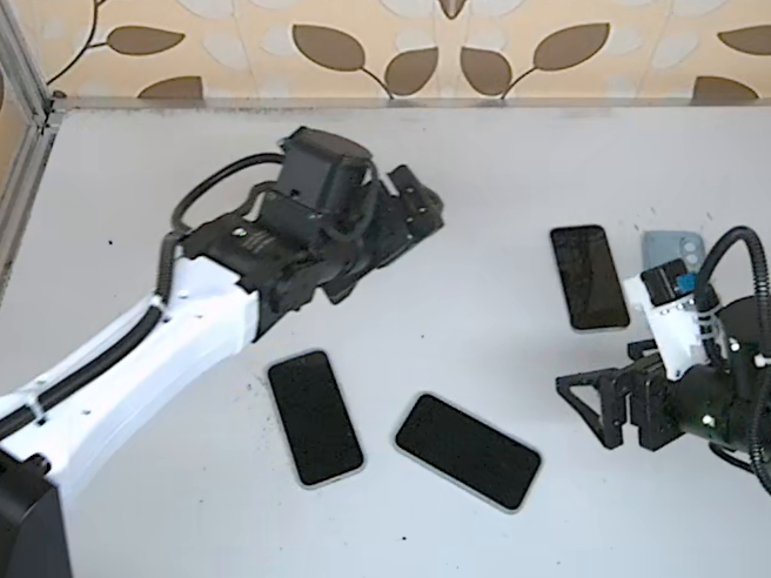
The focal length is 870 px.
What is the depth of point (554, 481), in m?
0.888
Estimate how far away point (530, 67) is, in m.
1.218
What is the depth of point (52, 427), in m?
0.461
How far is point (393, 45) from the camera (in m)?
1.184
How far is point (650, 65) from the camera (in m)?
1.211
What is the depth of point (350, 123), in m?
1.215
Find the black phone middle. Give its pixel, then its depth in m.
(442, 432), 0.923 m
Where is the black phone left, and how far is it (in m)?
(322, 429), 0.917 m
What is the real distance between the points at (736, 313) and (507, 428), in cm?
35.5
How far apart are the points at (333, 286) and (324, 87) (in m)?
0.523
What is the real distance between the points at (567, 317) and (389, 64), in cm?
44.2
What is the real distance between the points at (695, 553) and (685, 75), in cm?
64.4
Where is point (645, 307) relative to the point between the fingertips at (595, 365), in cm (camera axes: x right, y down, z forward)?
2.2, -6.6, -8.5
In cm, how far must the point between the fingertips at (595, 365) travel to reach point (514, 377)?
14.4
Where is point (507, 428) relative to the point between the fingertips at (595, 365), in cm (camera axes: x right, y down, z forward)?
-6.6, 9.1, 12.2
